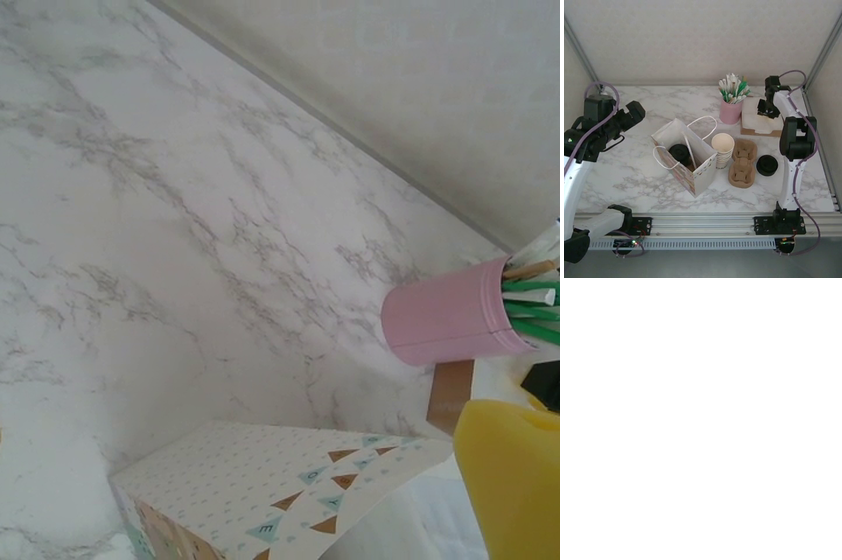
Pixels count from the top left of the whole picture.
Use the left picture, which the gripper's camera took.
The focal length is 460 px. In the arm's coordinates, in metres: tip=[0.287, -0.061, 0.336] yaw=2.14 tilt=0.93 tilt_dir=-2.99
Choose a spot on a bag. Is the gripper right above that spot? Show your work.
Bag: pixel (282, 492)
Going straight down, the gripper lands at: (36, 421)
Error right in the image ≈ 0.092 m
Error up in the image ≈ -0.031 m
Image right, in the arm's axes = (cos(yaw), sin(yaw)) = (cos(2.14), sin(2.14)) = (-0.539, 0.842)
Image up, in the arm's axes = (-sin(yaw), cos(yaw)) = (-0.842, -0.539)
Move = error right × image right + error up × image up = 0.092 × (-0.539, 0.842) + (-0.031) × (-0.842, -0.539) = (-0.023, 0.094) m
New position = tip + move = (0.287, -0.061) + (-0.023, 0.094) = (0.264, 0.033) m
Length of the move = √((-0.023)² + 0.094²) = 0.097 m
Lined up (within 0.02 m)? 0.097 ≥ 0.02, so no
